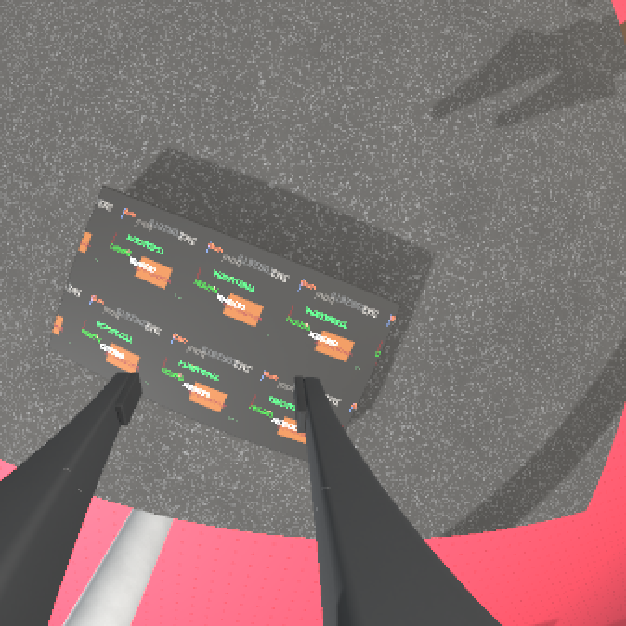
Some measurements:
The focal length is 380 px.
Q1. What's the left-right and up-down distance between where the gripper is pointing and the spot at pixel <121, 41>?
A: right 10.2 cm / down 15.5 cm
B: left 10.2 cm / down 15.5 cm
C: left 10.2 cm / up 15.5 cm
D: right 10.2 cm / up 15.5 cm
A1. C

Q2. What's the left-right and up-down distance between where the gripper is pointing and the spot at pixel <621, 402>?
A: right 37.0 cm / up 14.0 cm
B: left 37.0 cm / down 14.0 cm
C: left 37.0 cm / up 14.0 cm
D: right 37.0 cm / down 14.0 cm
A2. D

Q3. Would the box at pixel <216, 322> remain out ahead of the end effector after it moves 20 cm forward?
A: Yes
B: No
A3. B

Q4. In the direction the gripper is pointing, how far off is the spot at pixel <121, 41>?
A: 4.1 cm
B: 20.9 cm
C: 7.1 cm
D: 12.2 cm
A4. B

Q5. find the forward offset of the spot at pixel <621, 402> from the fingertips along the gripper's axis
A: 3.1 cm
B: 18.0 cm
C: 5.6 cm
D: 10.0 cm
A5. D

